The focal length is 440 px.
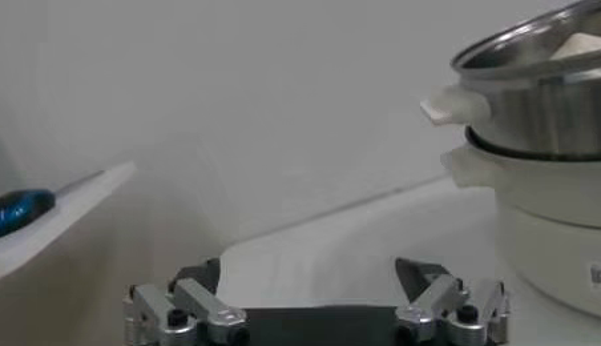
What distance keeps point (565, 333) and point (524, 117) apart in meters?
0.180

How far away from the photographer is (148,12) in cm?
67.1

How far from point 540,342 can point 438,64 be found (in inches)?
17.34

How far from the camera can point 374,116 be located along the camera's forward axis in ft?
2.318

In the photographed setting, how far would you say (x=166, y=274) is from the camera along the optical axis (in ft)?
2.668

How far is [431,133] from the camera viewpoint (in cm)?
71.1

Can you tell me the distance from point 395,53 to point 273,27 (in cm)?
19.3

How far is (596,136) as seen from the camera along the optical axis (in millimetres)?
289

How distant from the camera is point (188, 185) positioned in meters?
0.756

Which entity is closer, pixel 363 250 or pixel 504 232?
pixel 504 232

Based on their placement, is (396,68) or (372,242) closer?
(372,242)

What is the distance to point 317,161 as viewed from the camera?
0.734 metres

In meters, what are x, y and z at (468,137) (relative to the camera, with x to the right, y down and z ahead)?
(0.158, -0.033, 0.414)

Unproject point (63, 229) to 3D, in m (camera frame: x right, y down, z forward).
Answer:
(-0.251, 0.060, 0.453)

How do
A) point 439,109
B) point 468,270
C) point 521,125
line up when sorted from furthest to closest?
point 468,270
point 439,109
point 521,125

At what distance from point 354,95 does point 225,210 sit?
0.977ft

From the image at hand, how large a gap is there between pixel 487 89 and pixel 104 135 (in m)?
0.619

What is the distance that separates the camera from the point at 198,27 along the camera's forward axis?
674 mm

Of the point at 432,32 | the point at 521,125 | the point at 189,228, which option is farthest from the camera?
the point at 189,228

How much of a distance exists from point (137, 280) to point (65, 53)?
0.423 m

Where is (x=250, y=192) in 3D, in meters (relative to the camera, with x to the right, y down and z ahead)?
(-0.087, 0.033, 0.755)

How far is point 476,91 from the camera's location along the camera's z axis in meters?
0.359

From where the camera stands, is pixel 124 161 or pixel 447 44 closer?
pixel 447 44
